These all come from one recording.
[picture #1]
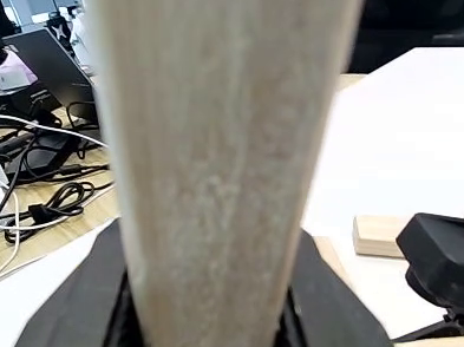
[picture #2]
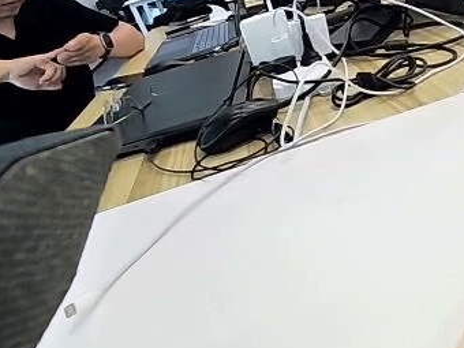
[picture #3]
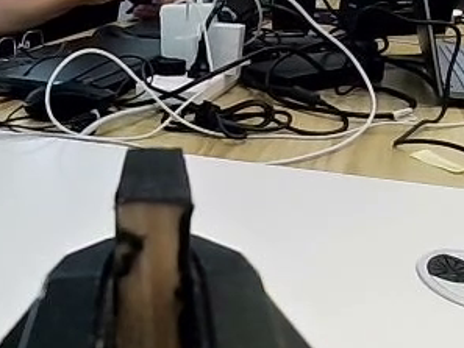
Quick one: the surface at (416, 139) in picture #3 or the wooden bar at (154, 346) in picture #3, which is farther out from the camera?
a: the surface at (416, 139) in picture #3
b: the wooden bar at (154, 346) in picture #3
a
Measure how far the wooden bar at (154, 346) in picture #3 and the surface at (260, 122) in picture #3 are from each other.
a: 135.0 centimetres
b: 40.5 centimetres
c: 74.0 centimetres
b
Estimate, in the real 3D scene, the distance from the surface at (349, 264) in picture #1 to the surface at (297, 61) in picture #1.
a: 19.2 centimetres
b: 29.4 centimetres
b
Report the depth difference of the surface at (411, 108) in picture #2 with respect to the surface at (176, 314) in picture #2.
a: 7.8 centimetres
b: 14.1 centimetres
b
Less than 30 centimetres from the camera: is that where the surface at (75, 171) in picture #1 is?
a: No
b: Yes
a
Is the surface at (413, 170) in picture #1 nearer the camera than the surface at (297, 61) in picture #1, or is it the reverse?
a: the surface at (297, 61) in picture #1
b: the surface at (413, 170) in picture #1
a
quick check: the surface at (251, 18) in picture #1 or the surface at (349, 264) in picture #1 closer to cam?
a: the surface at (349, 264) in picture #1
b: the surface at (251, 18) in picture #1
b
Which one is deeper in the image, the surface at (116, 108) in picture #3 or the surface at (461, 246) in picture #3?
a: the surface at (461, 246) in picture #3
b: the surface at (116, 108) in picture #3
b
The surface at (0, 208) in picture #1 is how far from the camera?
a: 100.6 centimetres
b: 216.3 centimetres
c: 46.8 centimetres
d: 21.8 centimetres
c
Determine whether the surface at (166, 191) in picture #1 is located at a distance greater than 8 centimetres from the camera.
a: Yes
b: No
b
